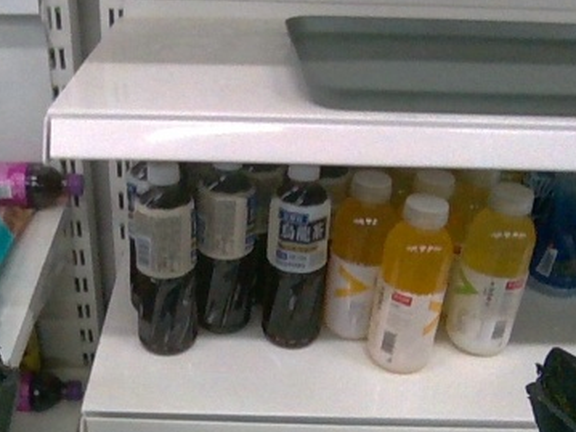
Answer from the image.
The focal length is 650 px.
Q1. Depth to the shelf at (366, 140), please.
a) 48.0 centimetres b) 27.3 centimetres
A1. a

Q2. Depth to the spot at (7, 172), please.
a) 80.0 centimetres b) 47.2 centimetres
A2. a

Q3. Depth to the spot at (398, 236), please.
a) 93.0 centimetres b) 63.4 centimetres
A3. b

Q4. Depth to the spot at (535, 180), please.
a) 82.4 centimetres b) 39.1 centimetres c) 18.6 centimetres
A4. a

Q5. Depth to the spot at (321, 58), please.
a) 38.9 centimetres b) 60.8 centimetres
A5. b

